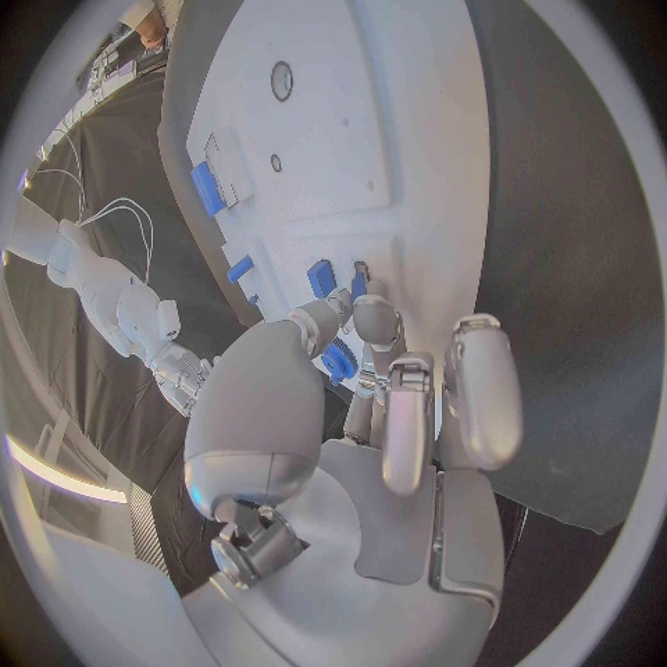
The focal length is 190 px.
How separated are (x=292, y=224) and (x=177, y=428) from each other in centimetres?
136.1

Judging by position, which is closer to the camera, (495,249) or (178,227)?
(495,249)

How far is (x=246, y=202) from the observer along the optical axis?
18.7 centimetres

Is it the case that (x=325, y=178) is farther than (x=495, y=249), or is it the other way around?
(x=325, y=178)

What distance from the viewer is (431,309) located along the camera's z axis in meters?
0.118

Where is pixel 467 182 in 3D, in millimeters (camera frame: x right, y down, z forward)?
(60, -57, 63)

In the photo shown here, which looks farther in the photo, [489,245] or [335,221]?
[335,221]

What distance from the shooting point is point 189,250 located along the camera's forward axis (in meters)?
0.817

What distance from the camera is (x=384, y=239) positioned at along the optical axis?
4.17 inches

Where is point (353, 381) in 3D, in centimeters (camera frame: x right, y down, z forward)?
(2.7, 5.7, 29.3)

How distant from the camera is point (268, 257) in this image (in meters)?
0.224

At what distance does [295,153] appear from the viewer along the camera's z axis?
104mm

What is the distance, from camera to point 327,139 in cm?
8.6

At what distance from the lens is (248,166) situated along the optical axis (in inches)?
5.71

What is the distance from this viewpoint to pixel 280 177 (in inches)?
4.97

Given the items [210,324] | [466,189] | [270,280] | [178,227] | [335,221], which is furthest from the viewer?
[210,324]

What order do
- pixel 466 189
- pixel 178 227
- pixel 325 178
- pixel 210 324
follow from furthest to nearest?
pixel 210 324 → pixel 178 227 → pixel 325 178 → pixel 466 189

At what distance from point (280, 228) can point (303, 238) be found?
36 mm

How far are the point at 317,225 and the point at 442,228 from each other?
3.69 inches

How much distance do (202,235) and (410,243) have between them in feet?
1.824

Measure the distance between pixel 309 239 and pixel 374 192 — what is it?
0.078 metres

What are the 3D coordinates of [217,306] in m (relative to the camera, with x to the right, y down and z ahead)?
(-0.742, -0.150, 1.034)

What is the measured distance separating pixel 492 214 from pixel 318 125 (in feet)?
0.333
